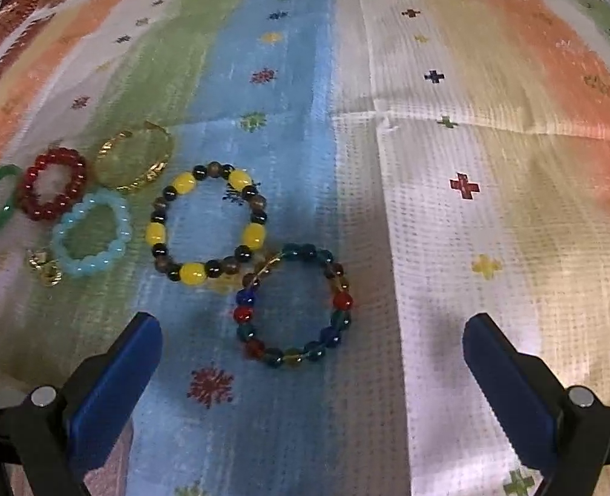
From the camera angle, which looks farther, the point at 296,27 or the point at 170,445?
the point at 296,27

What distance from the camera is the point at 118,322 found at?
18.9 centimetres

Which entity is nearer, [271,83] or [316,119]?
[316,119]

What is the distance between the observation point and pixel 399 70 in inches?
10.73

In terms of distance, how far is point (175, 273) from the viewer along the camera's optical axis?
19.7 cm

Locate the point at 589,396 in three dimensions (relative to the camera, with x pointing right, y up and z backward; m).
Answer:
(0.066, -0.037, -0.063)

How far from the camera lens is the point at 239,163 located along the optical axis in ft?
0.774

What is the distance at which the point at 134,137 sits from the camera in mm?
263

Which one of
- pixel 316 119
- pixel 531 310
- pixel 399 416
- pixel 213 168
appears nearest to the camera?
pixel 399 416

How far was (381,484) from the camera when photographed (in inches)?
4.88

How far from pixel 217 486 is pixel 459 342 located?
0.421ft

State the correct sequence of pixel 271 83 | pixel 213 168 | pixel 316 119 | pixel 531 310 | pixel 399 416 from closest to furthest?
pixel 399 416, pixel 531 310, pixel 213 168, pixel 316 119, pixel 271 83

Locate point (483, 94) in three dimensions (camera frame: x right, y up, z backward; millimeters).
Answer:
(143, 121, -255)

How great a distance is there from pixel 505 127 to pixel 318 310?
19.3cm

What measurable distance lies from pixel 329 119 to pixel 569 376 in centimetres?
22.1

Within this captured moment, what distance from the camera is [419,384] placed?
5.92 inches

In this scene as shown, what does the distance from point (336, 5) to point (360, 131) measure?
21.5cm

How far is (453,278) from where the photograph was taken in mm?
180

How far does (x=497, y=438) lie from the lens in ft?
0.447

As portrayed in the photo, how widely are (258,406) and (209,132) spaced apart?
18.9 cm

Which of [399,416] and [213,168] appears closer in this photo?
[399,416]

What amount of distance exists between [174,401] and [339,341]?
0.279 ft

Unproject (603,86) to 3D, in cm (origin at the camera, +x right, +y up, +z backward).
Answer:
(30.4, 15.6, -25.8)
